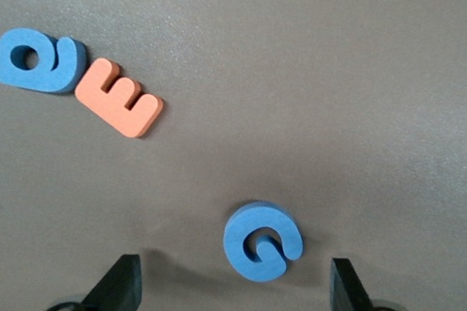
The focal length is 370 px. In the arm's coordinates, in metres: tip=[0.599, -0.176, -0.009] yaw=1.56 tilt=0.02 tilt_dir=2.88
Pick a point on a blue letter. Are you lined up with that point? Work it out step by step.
Blue letter: pixel (263, 239)
Going straight down, the gripper lands at: (235, 278)
Error right in the picture: about 0.013 m
Error up in the picture: about 0.021 m
Picture right, in the arm's axes = (cos(yaw), sin(yaw)) = (cos(1.56), sin(1.56)) = (0.011, 1.000)
Picture up, in the arm's axes = (-sin(yaw), cos(yaw)) = (-1.000, 0.011)
Move = error right * picture right + error up * picture up = 0.013 * (0.011, 1.000) + 0.021 * (-1.000, 0.011) = (-0.021, 0.013) m
Goal = tip + move = (0.599, -0.176) + (-0.021, 0.013) = (0.578, -0.163) m
Length of the move = sqrt((-0.021)^2 + 0.013^2) = 0.025 m
Lined up (within 0.02 m)? 0.025 >= 0.02, so no
